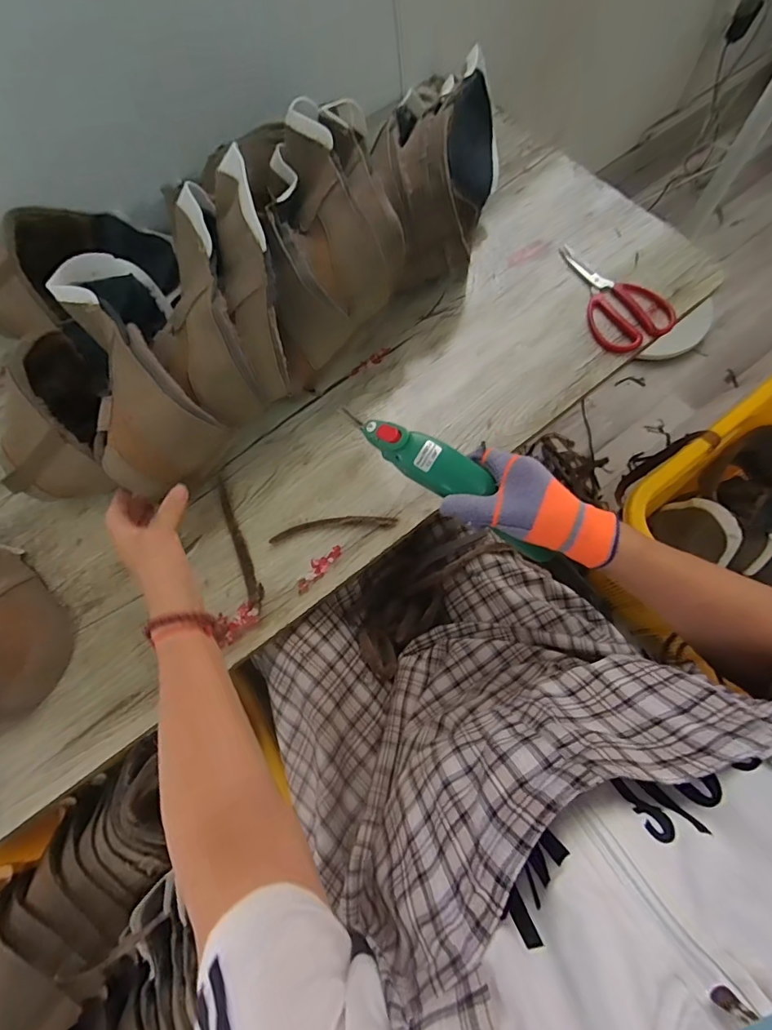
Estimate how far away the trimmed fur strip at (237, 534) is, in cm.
53.3
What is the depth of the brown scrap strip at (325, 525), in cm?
53.5
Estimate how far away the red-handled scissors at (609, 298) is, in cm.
62.8
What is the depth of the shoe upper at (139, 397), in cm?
50.1
